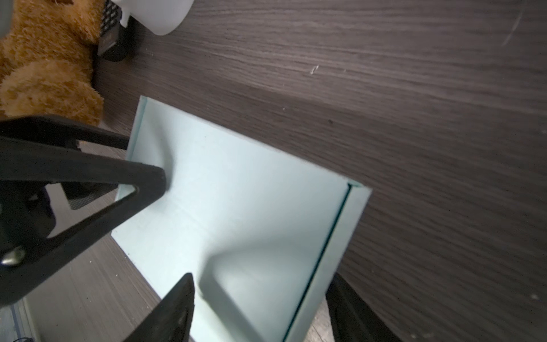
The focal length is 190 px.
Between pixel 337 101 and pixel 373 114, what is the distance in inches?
0.83

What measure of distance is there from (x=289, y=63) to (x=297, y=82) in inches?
0.57

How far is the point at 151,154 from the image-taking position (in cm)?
12.7

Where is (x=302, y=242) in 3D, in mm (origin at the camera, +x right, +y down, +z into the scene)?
(16, 25, 74)

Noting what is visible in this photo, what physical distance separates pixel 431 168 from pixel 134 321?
27.6 cm

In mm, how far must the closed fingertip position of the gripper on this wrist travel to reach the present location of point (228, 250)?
22

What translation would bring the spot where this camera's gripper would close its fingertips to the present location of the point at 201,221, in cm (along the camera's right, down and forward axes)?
(-3.0, -2.7, 0.6)

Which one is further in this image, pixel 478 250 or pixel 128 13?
pixel 128 13

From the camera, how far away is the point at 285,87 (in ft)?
0.42

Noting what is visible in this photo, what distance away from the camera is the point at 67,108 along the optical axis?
6.94 inches

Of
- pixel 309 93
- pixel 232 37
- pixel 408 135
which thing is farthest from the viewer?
pixel 232 37

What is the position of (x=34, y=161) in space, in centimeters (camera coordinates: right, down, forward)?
(-8.9, -0.4, 7.5)

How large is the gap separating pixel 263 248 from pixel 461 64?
0.386 ft

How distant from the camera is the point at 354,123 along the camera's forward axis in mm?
106

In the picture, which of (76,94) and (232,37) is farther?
(76,94)

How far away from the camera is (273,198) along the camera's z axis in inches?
3.21

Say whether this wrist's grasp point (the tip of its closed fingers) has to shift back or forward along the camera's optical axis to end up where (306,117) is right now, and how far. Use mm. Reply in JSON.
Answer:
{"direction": "forward", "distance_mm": 26}

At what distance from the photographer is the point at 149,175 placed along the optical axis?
0.11 meters

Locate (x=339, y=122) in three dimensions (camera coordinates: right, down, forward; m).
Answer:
(0.045, -0.027, 0.110)

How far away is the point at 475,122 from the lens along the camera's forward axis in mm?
83

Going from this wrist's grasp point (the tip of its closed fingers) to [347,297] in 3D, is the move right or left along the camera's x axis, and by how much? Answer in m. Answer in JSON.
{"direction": "right", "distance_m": 0.034}

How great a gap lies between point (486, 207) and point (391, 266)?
45mm

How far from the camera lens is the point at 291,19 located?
129 millimetres

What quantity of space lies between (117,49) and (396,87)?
0.886 feet

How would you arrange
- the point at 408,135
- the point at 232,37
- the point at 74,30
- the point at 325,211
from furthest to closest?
the point at 74,30 → the point at 232,37 → the point at 408,135 → the point at 325,211

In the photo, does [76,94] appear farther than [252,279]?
Yes

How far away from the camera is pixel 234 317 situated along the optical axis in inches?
3.42
